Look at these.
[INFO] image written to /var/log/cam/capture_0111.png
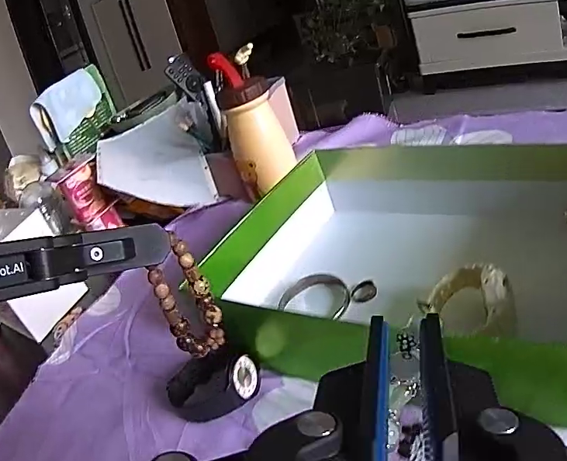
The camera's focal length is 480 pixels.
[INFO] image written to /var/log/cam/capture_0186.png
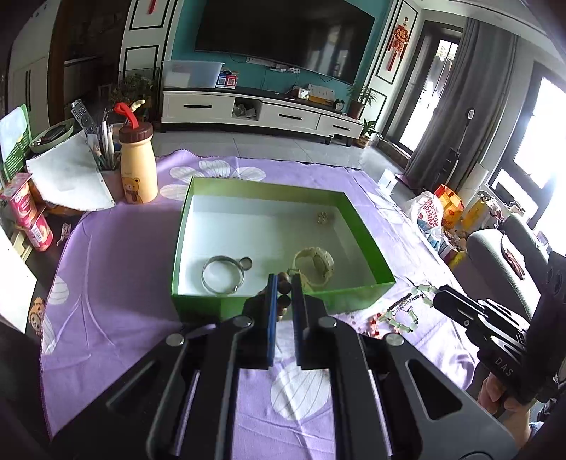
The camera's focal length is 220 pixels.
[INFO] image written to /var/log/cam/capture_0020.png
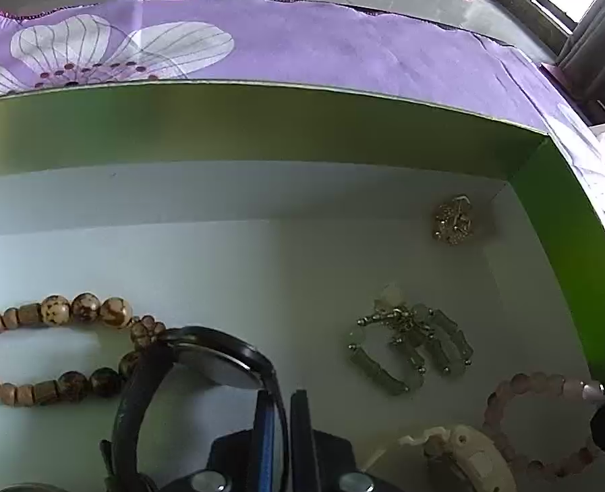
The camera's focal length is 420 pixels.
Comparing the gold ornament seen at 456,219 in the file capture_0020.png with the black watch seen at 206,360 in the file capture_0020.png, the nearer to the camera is the black watch.
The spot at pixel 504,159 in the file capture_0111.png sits 351 millimeters from the camera.
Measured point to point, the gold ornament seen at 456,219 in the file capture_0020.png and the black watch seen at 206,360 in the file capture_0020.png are 142 millimeters apart.
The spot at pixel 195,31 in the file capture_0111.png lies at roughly 2681 millimeters from the camera.
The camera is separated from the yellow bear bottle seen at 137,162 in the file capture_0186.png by 290 millimeters.
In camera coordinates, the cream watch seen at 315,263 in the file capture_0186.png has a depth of 327 millimeters.
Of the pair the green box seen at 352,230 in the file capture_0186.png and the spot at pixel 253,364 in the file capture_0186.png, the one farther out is the green box seen at 352,230 in the file capture_0186.png.
